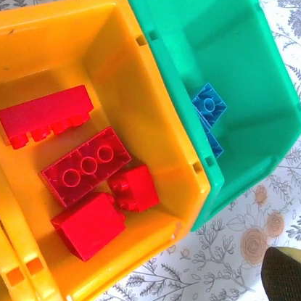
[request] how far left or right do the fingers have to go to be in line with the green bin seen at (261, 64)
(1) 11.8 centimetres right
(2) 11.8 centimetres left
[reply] 1
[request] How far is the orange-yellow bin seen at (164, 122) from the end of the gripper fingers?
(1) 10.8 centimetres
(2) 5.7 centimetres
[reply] 1
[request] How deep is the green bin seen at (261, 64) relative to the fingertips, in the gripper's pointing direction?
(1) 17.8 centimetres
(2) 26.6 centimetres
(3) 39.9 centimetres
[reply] 1
